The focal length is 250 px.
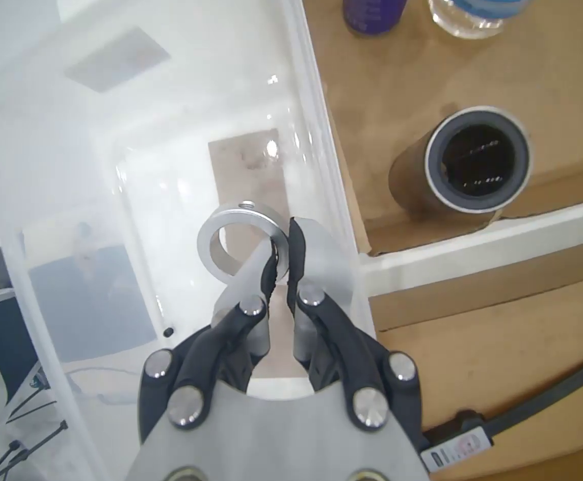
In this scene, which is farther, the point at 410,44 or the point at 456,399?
the point at 456,399

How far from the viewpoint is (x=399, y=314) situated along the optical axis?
0.154 metres

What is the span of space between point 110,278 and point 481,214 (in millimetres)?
268

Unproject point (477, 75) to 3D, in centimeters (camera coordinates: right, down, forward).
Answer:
(13.3, -11.8, 16.9)

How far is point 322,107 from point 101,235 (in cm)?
23.8

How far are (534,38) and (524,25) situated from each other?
12 mm

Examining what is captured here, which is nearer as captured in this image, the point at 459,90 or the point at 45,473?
the point at 459,90

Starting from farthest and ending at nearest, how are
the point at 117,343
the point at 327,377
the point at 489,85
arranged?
the point at 117,343
the point at 489,85
the point at 327,377

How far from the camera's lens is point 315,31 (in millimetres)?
178

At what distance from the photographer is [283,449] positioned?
50 mm

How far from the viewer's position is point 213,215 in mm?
123

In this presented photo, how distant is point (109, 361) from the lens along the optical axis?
0.573 feet

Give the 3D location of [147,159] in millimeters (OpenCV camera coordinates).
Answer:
(-127, -71, 207)

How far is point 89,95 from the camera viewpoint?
0.587 feet

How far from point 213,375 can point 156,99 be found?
22.3 cm

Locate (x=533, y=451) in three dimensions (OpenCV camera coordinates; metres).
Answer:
(0.223, 0.193, 0.200)

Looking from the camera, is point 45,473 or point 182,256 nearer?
point 182,256

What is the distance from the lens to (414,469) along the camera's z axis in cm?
4.8

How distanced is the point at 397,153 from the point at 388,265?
0.284ft

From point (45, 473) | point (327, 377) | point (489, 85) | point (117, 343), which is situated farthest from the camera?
point (45, 473)

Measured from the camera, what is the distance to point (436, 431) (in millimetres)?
203

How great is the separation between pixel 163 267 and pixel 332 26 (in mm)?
241

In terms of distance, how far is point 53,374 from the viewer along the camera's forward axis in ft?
0.440
